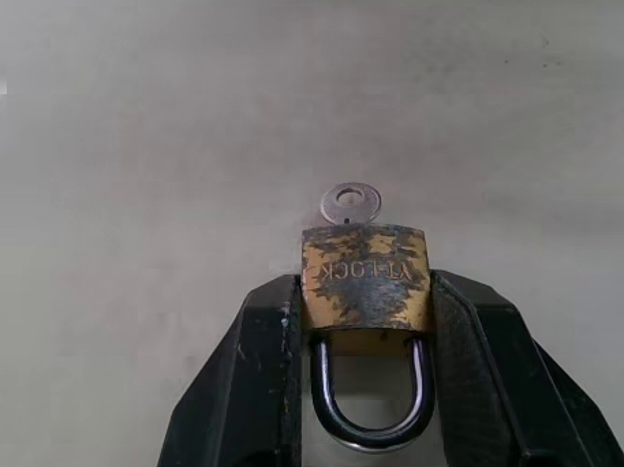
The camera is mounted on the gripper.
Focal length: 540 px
Operator: Between the spot at pixel x=467, y=208 and the spot at pixel x=312, y=384, which is further from where the shot was taken?
Robot: spot at pixel x=467, y=208
Operator: The spot at pixel x=344, y=142 and the spot at pixel x=312, y=384: distance? I need it in centimetres. Leave out the unit.
Robot: 5.9
Operator: Need the camera-distance difference: the spot at pixel x=231, y=163 minus the spot at pixel x=59, y=432. I need it in centimetres. Leave out the unit.
Robot: 3.2
Operator: How far into the scene is the spot at pixel x=464, y=321, counting from the camera? I need it in centimetres. Leave out the unit.
Robot: 7.6
Operator: If I drew a straight line from the spot at pixel x=467, y=208 to the spot at pixel x=231, y=163, how long would it be? I need it in centimetres. Leave out the unit.
Robot: 5.2
Operator: Work out how far the spot at pixel x=464, y=321 is from the spot at pixel x=59, y=432. I need it in centimetres. Leave out the unit.
Robot: 6.9
